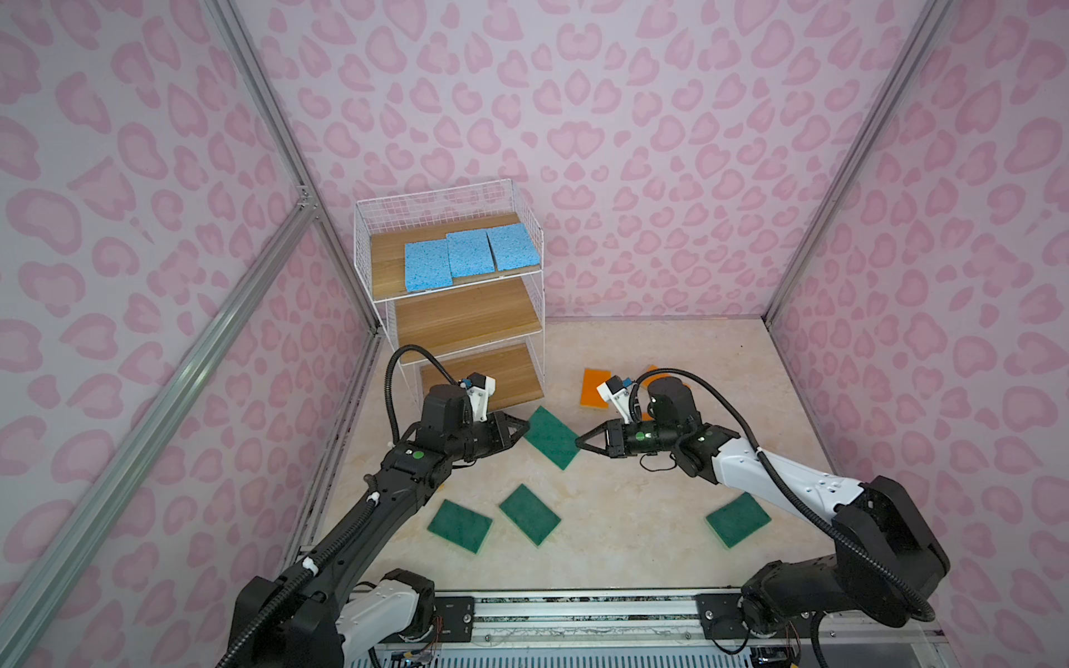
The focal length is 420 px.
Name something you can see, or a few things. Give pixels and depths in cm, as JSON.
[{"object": "aluminium base rail", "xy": [489, 630], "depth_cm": 73.8}]
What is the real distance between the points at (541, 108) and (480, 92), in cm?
12.3
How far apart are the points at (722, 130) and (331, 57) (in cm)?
77.8
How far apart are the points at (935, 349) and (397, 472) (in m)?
0.937
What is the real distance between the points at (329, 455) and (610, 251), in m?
0.868
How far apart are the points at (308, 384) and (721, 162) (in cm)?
106.7
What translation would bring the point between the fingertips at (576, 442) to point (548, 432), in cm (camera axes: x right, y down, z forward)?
-5.3, -1.8, 0.7
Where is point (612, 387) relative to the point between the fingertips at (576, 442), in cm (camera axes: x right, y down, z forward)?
6.4, -10.5, -2.0
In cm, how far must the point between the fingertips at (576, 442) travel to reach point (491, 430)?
17.2
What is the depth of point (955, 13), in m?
0.692
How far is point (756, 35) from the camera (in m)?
0.753
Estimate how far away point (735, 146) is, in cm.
90.0
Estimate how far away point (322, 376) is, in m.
1.037
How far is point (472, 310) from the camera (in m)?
0.924
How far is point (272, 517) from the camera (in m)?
0.842
